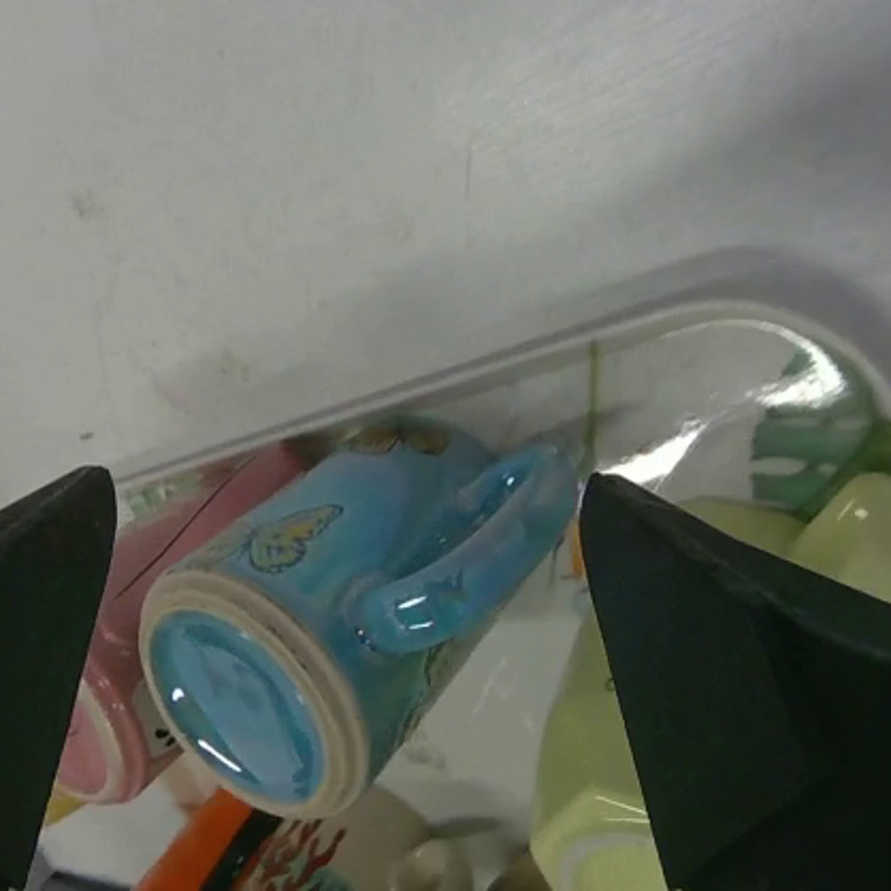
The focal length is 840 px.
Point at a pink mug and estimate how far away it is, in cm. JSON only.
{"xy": [120, 742], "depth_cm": 27.9}
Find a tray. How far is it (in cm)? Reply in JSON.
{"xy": [717, 399], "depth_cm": 24.8}
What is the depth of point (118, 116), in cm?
33.5
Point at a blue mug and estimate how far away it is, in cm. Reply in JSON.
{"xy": [305, 636], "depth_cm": 21.5}
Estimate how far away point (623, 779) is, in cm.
18.2
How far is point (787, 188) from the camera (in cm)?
21.9
